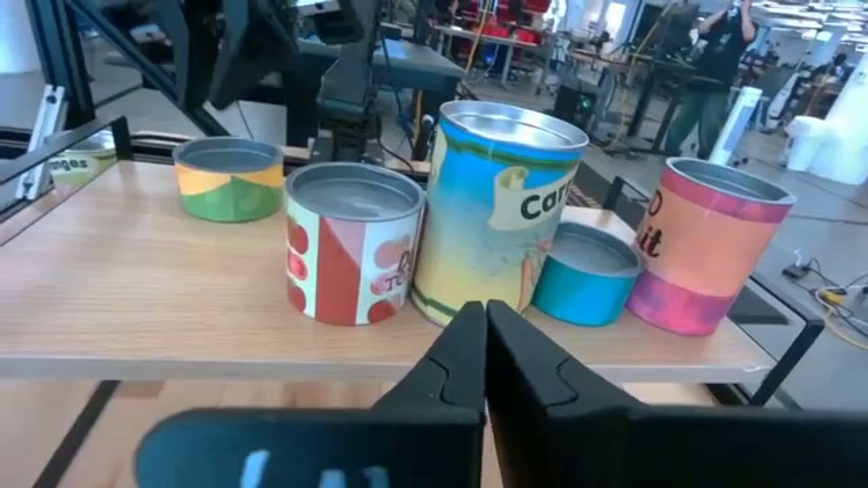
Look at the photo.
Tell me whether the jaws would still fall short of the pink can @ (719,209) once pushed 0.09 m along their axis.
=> yes
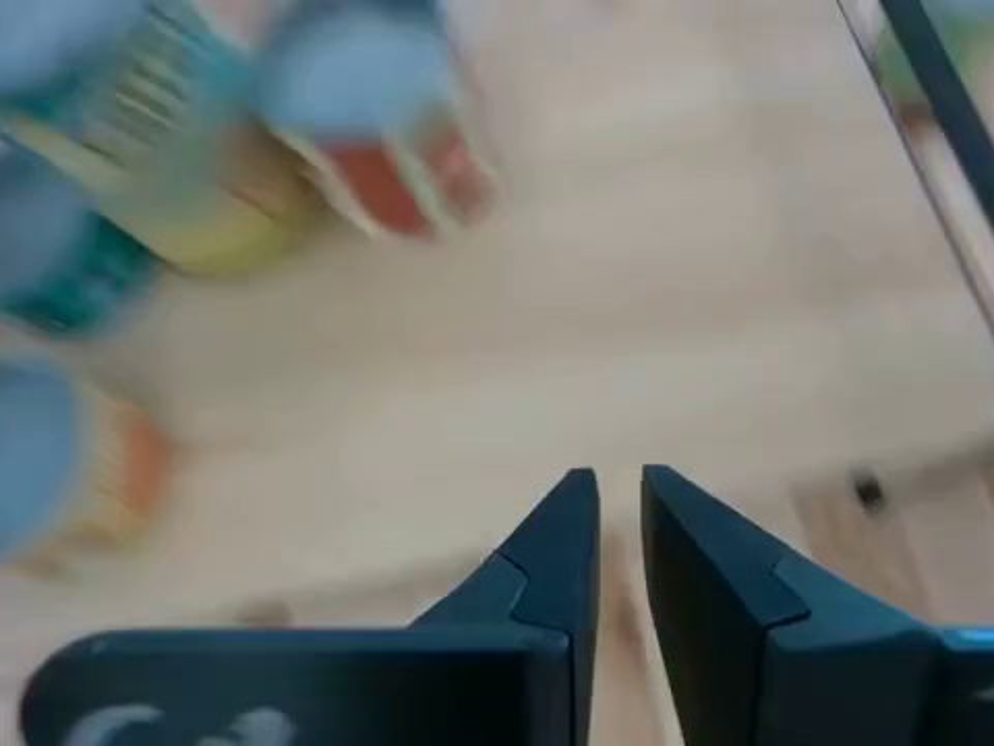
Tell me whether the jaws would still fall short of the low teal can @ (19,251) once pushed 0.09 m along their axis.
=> yes
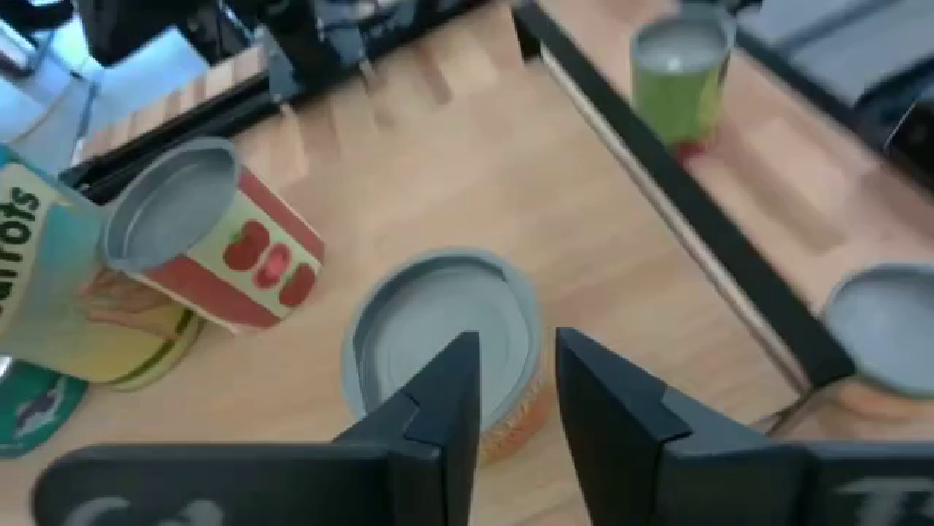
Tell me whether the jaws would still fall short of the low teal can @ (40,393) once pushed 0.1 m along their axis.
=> no
